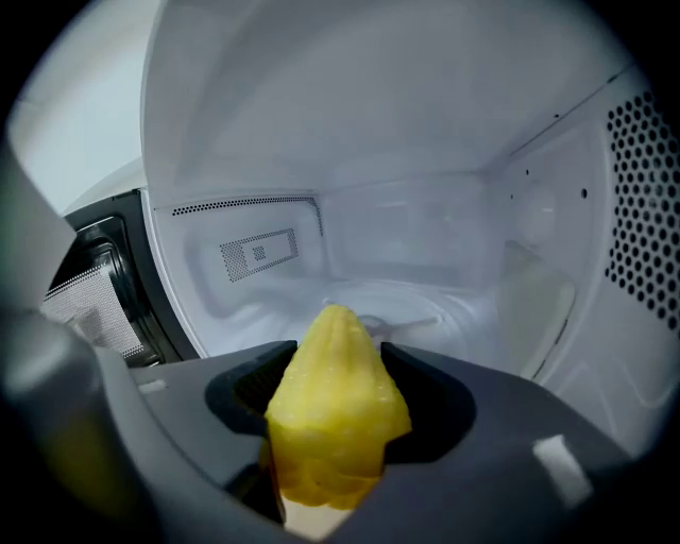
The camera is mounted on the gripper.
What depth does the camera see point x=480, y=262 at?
I'd say 188mm.

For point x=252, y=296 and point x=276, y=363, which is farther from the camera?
It would be point x=252, y=296.

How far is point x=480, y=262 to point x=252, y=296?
Approximately 339mm.

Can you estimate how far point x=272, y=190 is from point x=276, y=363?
Estimated: 225mm.

